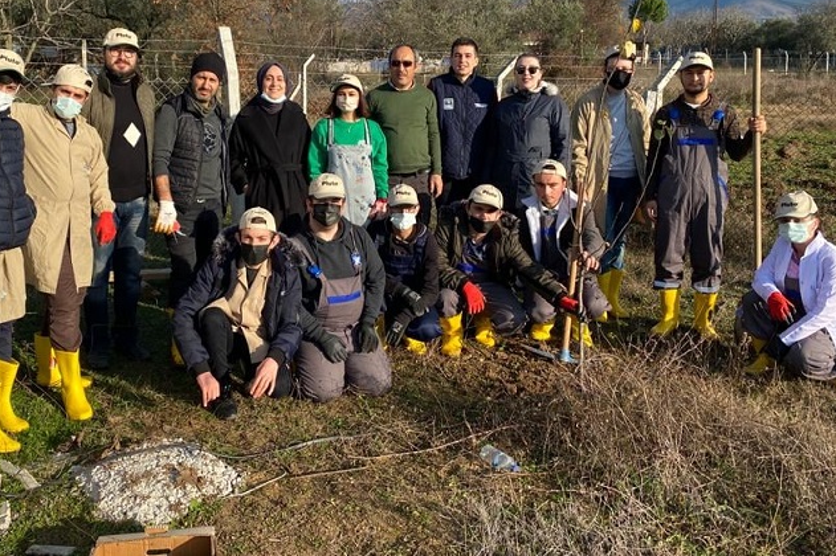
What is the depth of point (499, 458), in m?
3.876
